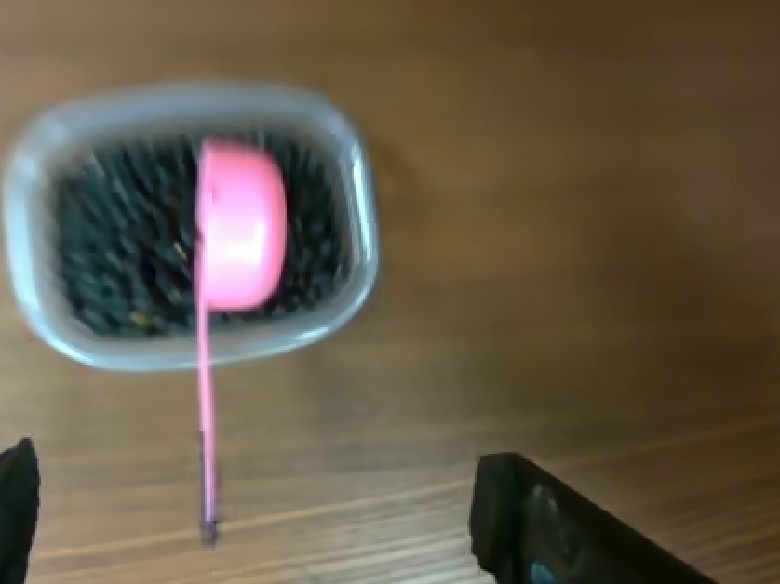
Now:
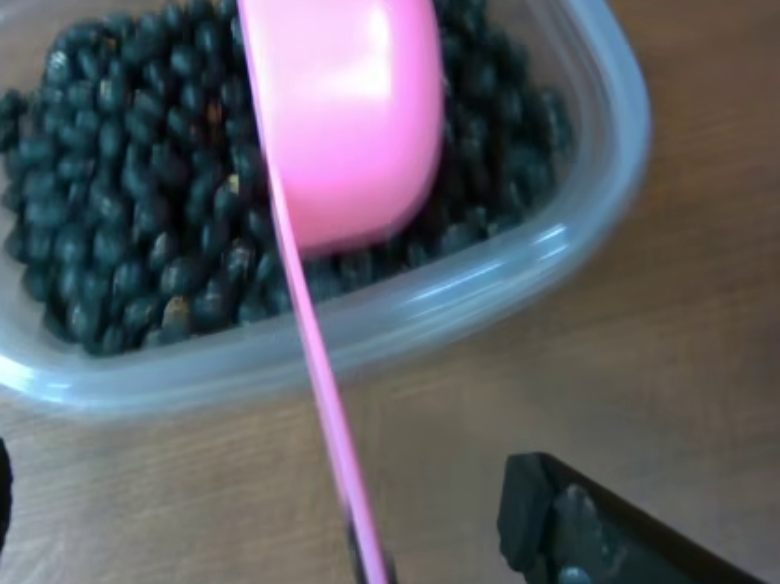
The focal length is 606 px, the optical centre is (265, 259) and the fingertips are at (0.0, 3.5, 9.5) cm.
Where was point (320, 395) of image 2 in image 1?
[205, 384]
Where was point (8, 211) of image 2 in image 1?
[58, 247]
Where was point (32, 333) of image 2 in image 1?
[69, 323]
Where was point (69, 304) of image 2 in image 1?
[84, 304]
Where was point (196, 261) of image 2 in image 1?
[153, 292]
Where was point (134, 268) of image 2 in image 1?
[121, 292]
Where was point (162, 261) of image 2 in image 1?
[136, 291]
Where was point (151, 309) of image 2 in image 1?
[126, 314]
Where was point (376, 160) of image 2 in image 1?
[248, 285]
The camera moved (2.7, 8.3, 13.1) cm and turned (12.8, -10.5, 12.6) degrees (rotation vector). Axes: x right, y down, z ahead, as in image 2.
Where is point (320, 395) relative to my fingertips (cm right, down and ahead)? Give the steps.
Same point in image 1: (205, 384)
Lens distortion: small
Corrected for the turn = (205, 384) rotated by (-12.8, 10.5, -12.6) degrees = (362, 533)
Disparity in y = 533 - 395 = 138 px
Pixels from centre = 533 - 259 = 274 px
Depth = (focal length * move down - pixels from centre * move ahead) / disparity = (606 * 8.3 - 274 * 13.1) / 138 = (5029.8 - 3589.4) / 138 = 1440.4 / 138 = 10.4 cm
Right of the camera = (x - centre x) * depth / focal length = (320 - 265) * 10.4 / 606 = 0.9 cm
Down from the camera = (y - centre y) * depth / focal length = (395 - 259) * 10.4 / 606 = 2.3 cm
From the fingertips = (right, down, depth) - fingertips = (0.9, 2.3, 10.4) - (0.0, 3.5, 9.5) = (0.9, -1.2, 0.9) cm
Would the fingertips close on that exact spot? maybe
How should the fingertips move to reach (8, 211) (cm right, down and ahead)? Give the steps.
Same point in image 1: (58, 247)
Lens distortion: small
Corrected for the turn = (58, 247) rotated by (-12.8, 10.5, -12.6) degrees = (189, 414)
Disparity in y = 414 - 211 = 203 px
Pixels from centre = 414 - 259 = 155 px
Depth = (focal length * move down - pixels from centre * move ahead) / disparity = (606 * 8.3 - 155 * 13.1) / 203 = (5029.8 - 2030.5) / 203 = 2999.3 / 203 = 14.8 cm
Right of the camera = (x - centre x) * depth / focal length = (8 - 265) * 14.8 / 606 = -6.3 cm
Down from the camera = (y - centre y) * depth / focal length = (211 - 259) * 14.8 / 606 = -1.2 cm
From the fingertips = (right, down, depth) - fingertips = (-6.3, -1.2, 14.8) - (0.0, 3.5, 9.5) = (-6.3, -4.7, 5.3) cm
Would the fingertips close on that exact spot? no
